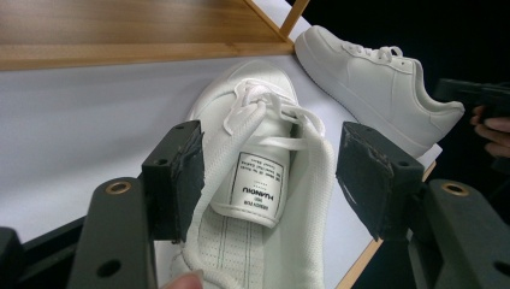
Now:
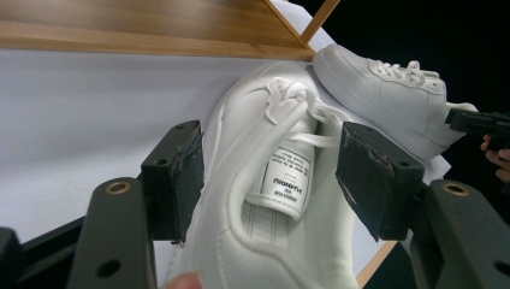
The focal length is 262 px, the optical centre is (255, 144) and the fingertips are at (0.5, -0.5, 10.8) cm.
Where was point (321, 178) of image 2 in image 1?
[295, 183]
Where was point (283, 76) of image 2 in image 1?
[254, 76]
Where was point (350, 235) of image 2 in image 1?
[320, 244]
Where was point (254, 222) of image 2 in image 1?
[227, 233]
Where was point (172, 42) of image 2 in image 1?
[149, 49]
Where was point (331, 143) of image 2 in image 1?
[302, 145]
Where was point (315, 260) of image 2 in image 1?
[290, 270]
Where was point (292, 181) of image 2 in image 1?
[263, 188]
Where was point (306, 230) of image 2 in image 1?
[281, 237]
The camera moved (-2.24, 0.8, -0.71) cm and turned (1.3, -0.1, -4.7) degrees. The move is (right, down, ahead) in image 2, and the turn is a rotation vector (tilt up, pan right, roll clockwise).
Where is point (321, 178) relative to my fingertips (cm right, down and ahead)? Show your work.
Same point in image 1: (295, 183)
Lens distortion: small
With the camera's turn undone = (295, 183) rotated by (-1.3, 0.1, 4.7) degrees = (292, 192)
Parallax in x = 292 − 321 = -29 px
Pixels from centre = 292 − 255 = 37 px
Depth = (focal length × move right − pixels from centre × move ahead) ÷ parallax = (262 × (-2.24) − 37 × (-0.71)) ÷ (-29) = (-586.88 − (-26.27)) ÷ (-29) = -560.61 ÷ (-29) = 19.3 cm
Right of the camera = (x − centre x) × depth ÷ focal length = (321 − 255) × 19.3 ÷ 262 = 4.9 cm
Down from the camera = (y − centre y) × depth ÷ focal length = (178 − 144) × 19.3 ÷ 262 = 2.5 cm
Offset = (right, down, depth) − fingertips = (4.9, 2.5, 19.3) − (0.5, -0.5, 10.8) = (4.4, 3.0, 8.5) cm
Between the fingers? no
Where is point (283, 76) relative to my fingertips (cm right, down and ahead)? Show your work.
Same point in image 1: (254, 76)
Lens distortion: small
With the camera's turn undone = (254, 76) rotated by (-1.3, 0.1, 4.7) degrees = (260, 82)
Parallax in x = 260 − 283 = -23 px
Pixels from centre = 260 − 255 = 5 px
Depth = (focal length × move right − pixels from centre × move ahead) ÷ parallax = (262 × (-2.24) − 5 × (-0.71)) ÷ (-23) = (-586.88 − (-3.55)) ÷ (-23) = -583.33 ÷ (-23) = 25.4 cm
Right of the camera = (x − centre x) × depth ÷ focal length = (283 − 255) × 25.4 ÷ 262 = 2.7 cm
Down from the camera = (y − centre y) × depth ÷ focal length = (76 − 144) × 25.4 ÷ 262 = -6.6 cm
Offset = (right, down, depth) − fingertips = (2.7, -6.6, 25.4) − (0.5, -0.5, 10.8) = (2.2, -6.1, 14.6) cm
Between the fingers? no
